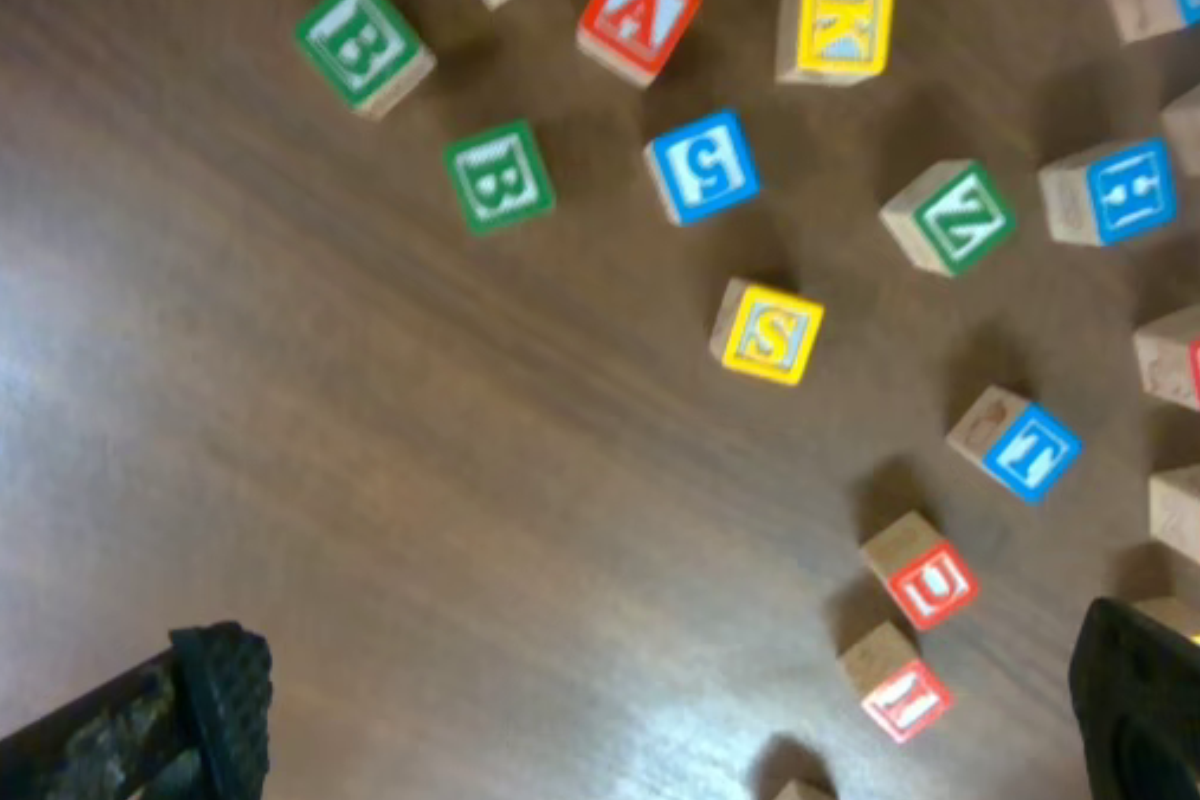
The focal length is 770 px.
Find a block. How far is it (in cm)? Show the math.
Location: (358, 43)
Endpoints: (328, 79), (401, 15)
Size in pixels = sqrt((401 - 328)**2 + (79 - 15)**2) = 97 px
Real size ~ 3.1 cm
Depth = focal length * real size / size in pixels = 770 * 3.1 / 97 = 24.6 cm
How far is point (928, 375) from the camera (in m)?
0.318
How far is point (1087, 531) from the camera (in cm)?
34.3
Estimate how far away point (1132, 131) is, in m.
0.299
